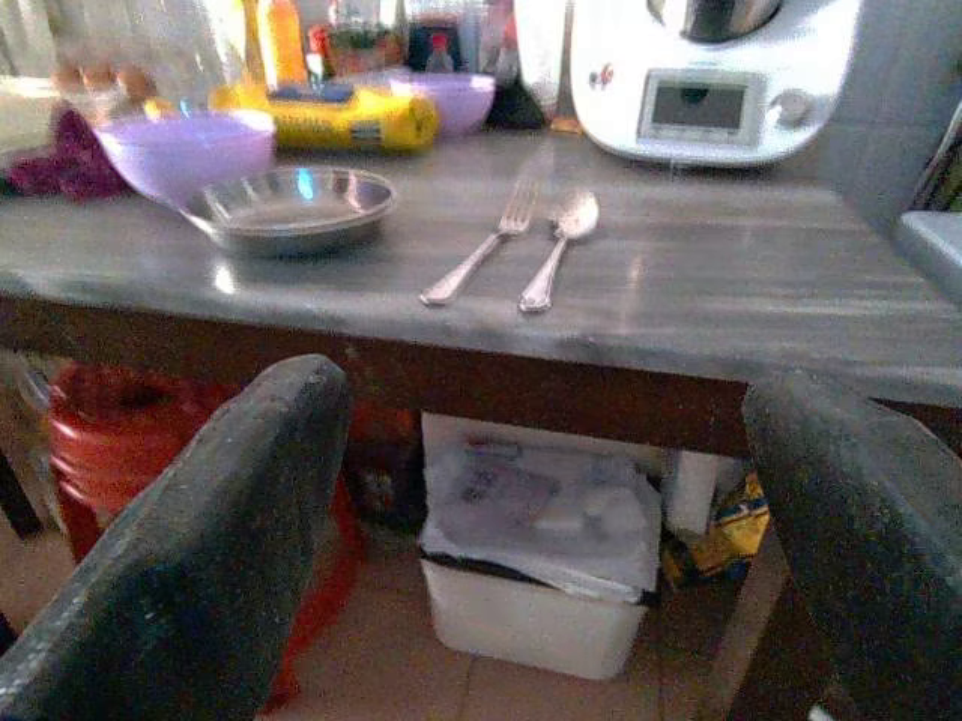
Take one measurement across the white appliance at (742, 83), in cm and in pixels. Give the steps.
Real size ~ 27.0 cm
Opposite edges: (571, 83), (842, 83)
Size in the image = 842 - 571 = 271 px
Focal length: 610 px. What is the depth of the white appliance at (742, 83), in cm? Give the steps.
Depth = focal length * real size / size in the image = 610 * 27.0 / 271 = 60.8 cm
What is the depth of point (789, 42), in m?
0.63
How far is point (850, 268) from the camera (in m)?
0.43
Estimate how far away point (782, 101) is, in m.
0.62
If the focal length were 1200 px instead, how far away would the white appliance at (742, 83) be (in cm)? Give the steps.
Depth = focal length * real size / size in the image = 1200 * 27.0 / 271 = 119.6 cm
